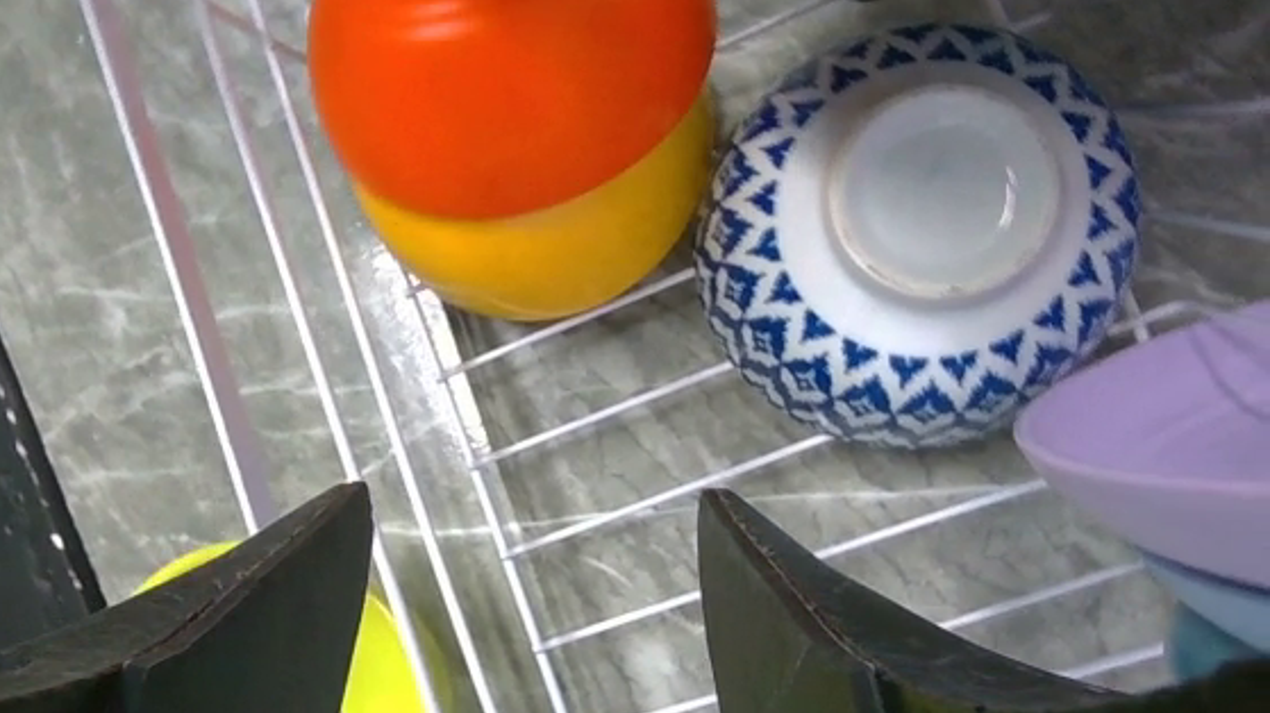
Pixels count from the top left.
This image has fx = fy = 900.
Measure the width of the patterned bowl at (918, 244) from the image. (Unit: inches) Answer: Approximately 4 inches
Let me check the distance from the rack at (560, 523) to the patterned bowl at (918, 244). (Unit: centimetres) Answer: Approximately 14 centimetres
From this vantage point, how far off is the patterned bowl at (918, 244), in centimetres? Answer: Approximately 20 centimetres
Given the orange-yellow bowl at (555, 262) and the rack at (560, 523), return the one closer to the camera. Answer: The orange-yellow bowl
